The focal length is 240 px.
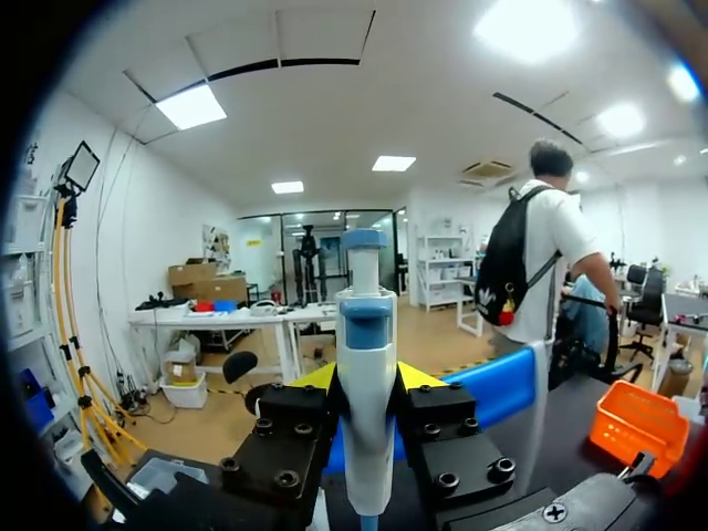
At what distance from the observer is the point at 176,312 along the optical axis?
1.408 meters

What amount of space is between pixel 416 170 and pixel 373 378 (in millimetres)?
4244

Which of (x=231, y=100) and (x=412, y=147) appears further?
(x=412, y=147)

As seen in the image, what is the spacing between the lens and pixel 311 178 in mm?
4009

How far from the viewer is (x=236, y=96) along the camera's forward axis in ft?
4.576

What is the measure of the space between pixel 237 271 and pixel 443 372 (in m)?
4.869

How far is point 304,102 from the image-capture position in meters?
1.743

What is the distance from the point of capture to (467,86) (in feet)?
4.747

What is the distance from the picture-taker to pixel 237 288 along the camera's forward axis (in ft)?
9.768

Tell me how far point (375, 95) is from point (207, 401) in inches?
123.61

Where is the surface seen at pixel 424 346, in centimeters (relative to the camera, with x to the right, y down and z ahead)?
(71.4, 85.4, 273.0)

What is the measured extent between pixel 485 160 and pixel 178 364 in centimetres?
461.6

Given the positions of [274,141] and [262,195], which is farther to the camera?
[262,195]

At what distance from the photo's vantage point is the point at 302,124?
2.163 metres

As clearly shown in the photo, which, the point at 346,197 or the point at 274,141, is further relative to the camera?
the point at 346,197

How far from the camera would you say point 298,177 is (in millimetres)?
3859

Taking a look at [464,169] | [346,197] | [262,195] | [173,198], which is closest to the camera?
[173,198]

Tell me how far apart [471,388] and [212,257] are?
14.866 feet

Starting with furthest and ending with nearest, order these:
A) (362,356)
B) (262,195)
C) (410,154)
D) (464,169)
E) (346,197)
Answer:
(346,197), (262,195), (464,169), (410,154), (362,356)

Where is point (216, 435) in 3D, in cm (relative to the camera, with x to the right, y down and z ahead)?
(-103.0, 109.2, 109.4)

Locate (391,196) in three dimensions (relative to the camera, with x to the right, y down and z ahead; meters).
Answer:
(0.609, -1.949, 5.432)

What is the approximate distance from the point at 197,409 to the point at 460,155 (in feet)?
14.429

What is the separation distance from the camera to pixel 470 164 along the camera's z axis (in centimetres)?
328.1
